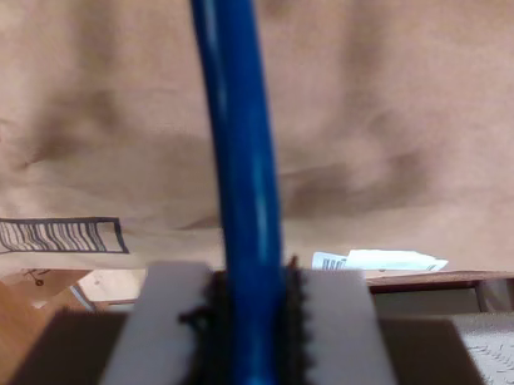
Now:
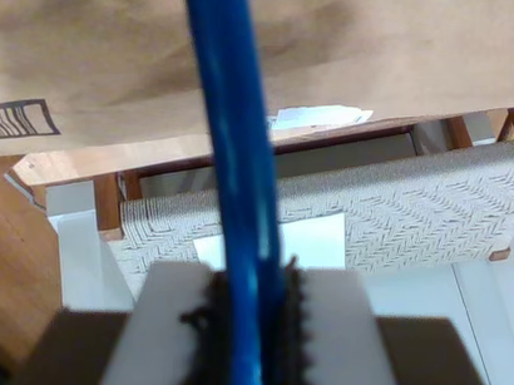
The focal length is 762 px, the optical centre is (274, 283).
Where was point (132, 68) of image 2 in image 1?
[208, 196]
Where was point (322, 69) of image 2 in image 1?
[399, 215]
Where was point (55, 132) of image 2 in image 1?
[125, 251]
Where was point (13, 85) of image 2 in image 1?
[88, 202]
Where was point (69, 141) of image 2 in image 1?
[137, 260]
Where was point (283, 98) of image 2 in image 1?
[357, 239]
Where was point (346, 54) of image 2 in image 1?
[425, 202]
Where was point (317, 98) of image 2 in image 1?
[391, 243]
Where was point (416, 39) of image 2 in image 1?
[500, 194]
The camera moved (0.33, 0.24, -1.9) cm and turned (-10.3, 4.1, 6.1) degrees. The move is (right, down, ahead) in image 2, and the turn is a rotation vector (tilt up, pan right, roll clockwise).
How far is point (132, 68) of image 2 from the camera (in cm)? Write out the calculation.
Match in image 1: (208, 196)
Lens distortion: small
Without the rotation = (208, 196) rotated by (10.3, -4.1, -6.1) degrees = (132, 62)
Parallax in y = 62 - 68 = -6 px, too small to triangulate
Estimated depth ≈ 34.5 cm
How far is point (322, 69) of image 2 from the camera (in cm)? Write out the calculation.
Match in image 1: (399, 215)
Lens distortion: small
Without the rotation = (399, 215) rotated by (10.3, -4.1, -6.1) degrees = (331, 64)
Parallax in x = 331 - 322 = 9 px, too small to triangulate
Estimated depth ≈ 37.5 cm
